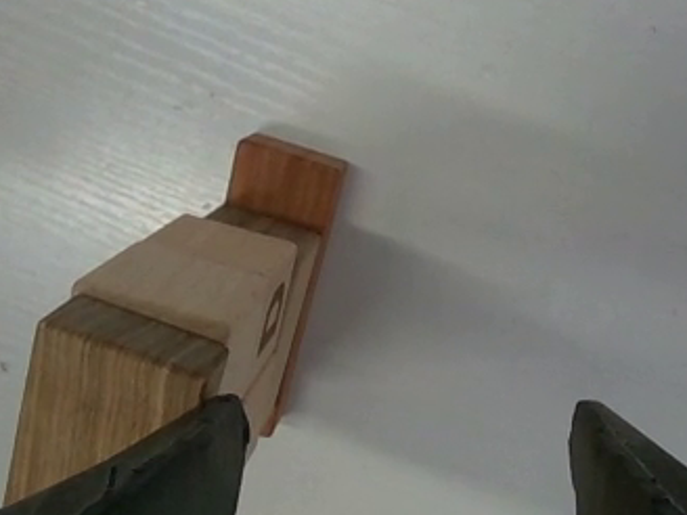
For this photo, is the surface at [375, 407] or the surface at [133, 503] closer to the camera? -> the surface at [133, 503]
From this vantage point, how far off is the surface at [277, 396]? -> about 26.0 centimetres
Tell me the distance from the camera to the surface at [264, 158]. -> about 23.7 centimetres
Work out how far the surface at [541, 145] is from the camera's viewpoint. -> about 23.6 centimetres
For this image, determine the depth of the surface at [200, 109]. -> about 25.0 centimetres
